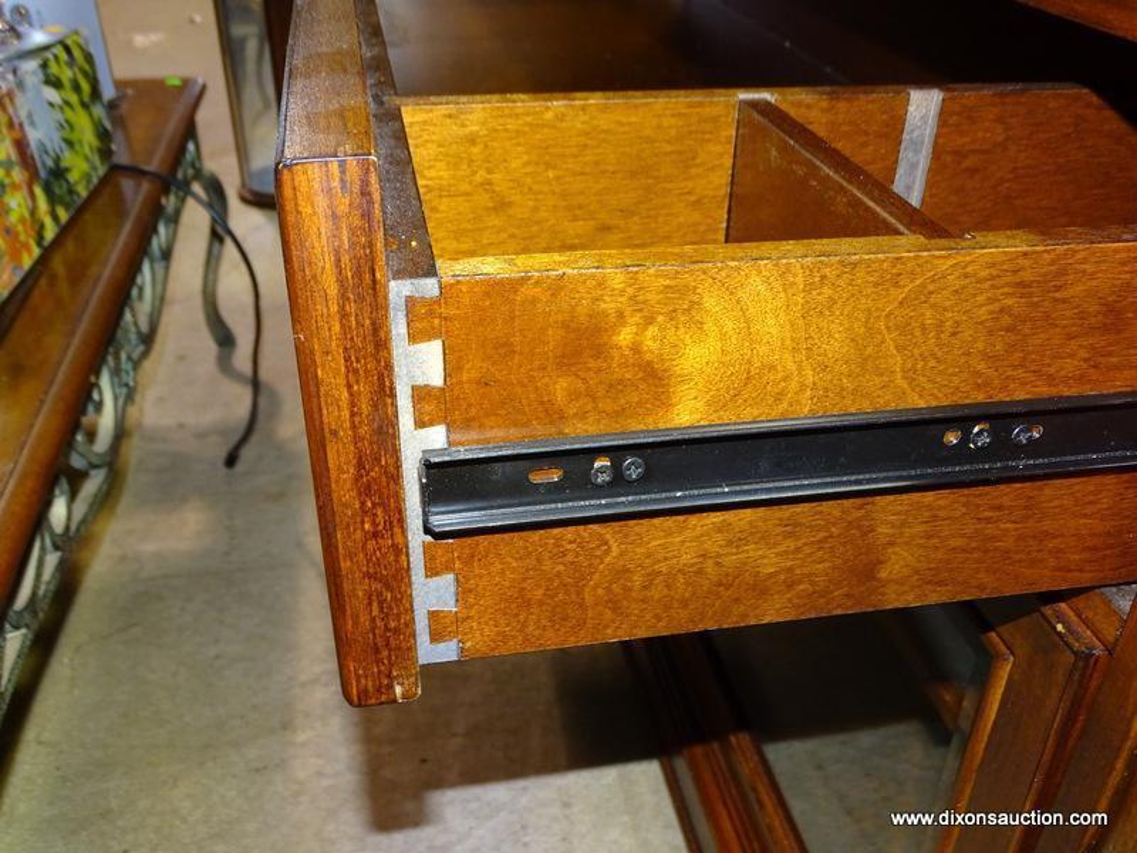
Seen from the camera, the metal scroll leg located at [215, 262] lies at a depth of 1.94 m.
